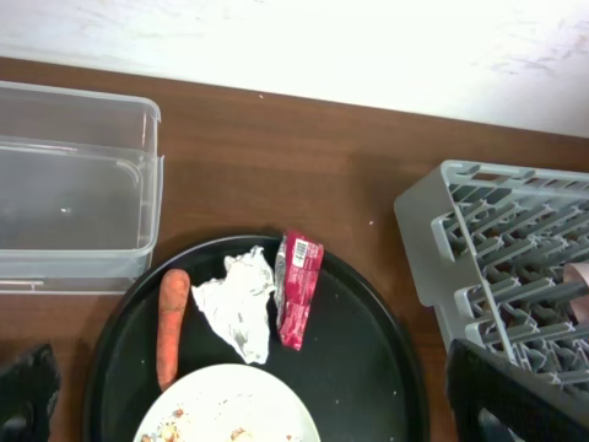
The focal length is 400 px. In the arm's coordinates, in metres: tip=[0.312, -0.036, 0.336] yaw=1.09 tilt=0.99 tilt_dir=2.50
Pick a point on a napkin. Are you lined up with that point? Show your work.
Napkin: at (243, 322)
Spot straight below the gripper: (165, 424)
Offset right in the picture ≈ 0.072 m
Offset up in the picture ≈ 0.102 m
Picture right, in the arm's axes = (cos(yaw), sin(yaw)) = (cos(1.09), sin(1.09)) = (0.462, 0.887)
Picture up, in the arm's axes = (-sin(yaw), cos(yaw)) = (-0.887, 0.462)
Move = offset right * picture right + offset up * picture up = 0.072 * (0.462, 0.887) + 0.102 * (-0.887, 0.462) = (-0.057, 0.111) m
Target = tip + move = (0.312, -0.036) + (-0.057, 0.111) = (0.255, 0.075) m
Length of the move = sqrt((-0.057)^2 + 0.111^2) = 0.125 m
Lined up (within 0.02 m)? 0.125 >= 0.02, so no
